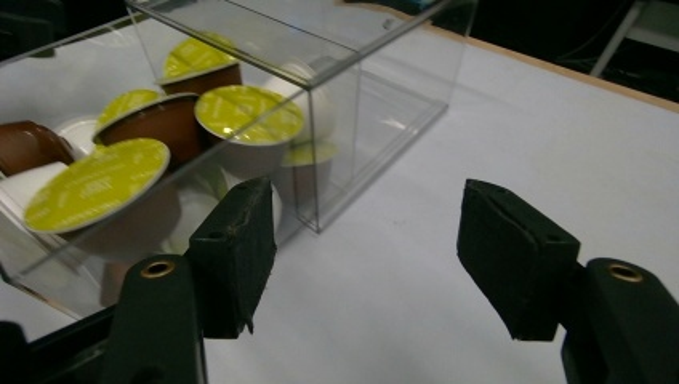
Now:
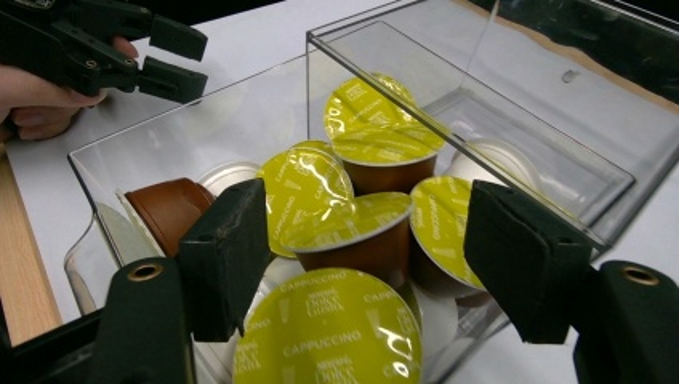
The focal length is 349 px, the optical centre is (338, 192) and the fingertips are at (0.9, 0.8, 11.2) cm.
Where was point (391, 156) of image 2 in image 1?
[193, 74]
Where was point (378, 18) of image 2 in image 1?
out of view
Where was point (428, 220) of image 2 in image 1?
[211, 108]
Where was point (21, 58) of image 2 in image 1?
out of view
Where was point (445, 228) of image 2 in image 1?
[224, 111]
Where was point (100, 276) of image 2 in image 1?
out of view
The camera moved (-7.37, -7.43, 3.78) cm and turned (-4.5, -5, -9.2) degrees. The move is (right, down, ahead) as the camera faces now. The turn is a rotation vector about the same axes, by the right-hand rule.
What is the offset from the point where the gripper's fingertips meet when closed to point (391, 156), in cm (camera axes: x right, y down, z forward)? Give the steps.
Same point in image 1: (193, 74)
Lens distortion: small
Corrected for the turn = (193, 74) rotated by (4.5, 5, 9.2) degrees = (246, 27)
Shift in x = 246 − 391 = -145 px
Pixels from centre = 246 − 338 = -92 px
Depth = (focal length × move right − pixels from centre × move ahead) / shift = (349 × (-7.37) − (-92) × 3.78) / (-145) = (-2572.13 − (-347.76)) / (-145) = -2224.37 / (-145) = 15.3 cm
Right of the camera = (x − centre x) × depth / focal length = (391 − 338) × 15.3 / 349 = 2.3 cm
Down from the camera = (y − centre y) × depth / focal length = (156 − 192) × 15.3 / 349 = -1.6 cm
From the fingertips = (right, down, depth) − fingertips = (2.3, -1.6, 15.3) − (0.9, 0.8, 11.2) = (1.4, -2.4, 4.1) cm
Between the fingers? no
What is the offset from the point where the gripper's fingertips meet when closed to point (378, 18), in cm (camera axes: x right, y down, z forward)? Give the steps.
Same point in image 1: out of view, so can't triangulate
Depth by eye ≈ 19.3 cm
Right of the camera = (x − centre x) × depth / focal length = (378 − 338) × 19.3 / 349 = 2.2 cm
Down from the camera = (y − centre y) × depth / focal length = (18 − 192) × 19.3 / 349 = -9.6 cm
From the fingertips = (right, down, depth) − fingertips = (2.2, -9.6, 19.3) − (0.9, 0.8, 11.2) = (1.3, -10.4, 8.1) cm
Between the fingers? no
